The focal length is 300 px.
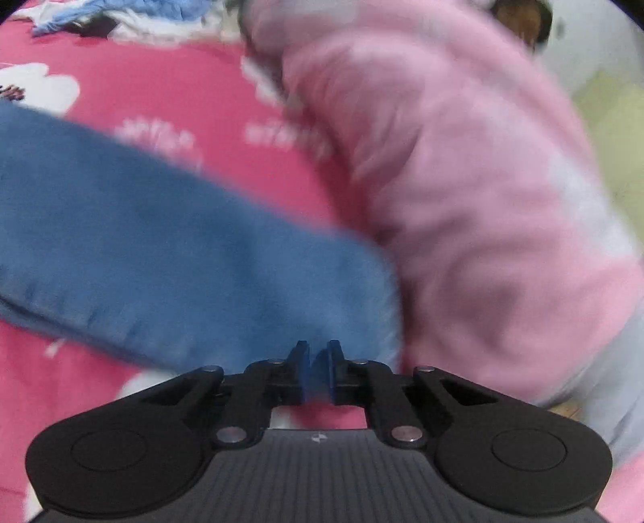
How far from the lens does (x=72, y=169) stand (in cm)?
14.7

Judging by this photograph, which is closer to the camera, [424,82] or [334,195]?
[424,82]

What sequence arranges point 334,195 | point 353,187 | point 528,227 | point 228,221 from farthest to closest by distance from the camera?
point 334,195 → point 353,187 → point 228,221 → point 528,227

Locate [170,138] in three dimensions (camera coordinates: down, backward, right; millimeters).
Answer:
(-127, -234, -138)

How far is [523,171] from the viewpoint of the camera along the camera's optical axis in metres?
0.17

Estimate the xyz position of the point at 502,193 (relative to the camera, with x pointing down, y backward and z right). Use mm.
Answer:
(-56, -174, 126)

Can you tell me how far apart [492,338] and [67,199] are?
0.965 ft

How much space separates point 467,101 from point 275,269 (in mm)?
213

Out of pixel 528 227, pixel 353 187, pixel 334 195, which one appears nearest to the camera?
pixel 528 227

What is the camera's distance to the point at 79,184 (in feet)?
0.49

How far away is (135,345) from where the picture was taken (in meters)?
0.14

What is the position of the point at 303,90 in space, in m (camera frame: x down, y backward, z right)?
(-0.246, -0.345, -0.021)

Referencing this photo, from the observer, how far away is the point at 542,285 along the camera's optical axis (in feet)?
0.51

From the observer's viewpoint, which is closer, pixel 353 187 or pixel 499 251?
pixel 499 251

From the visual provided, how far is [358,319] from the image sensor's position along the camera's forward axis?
0.690 feet

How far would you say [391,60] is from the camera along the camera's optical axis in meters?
0.23

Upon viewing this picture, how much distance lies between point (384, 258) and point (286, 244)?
0.261ft

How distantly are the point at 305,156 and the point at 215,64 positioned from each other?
260 mm

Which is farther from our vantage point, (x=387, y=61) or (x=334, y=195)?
(x=334, y=195)

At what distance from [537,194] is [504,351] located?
115 millimetres

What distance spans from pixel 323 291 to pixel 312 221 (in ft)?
0.28

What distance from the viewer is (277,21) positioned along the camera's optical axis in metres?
0.36

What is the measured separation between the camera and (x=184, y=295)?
16.7 cm
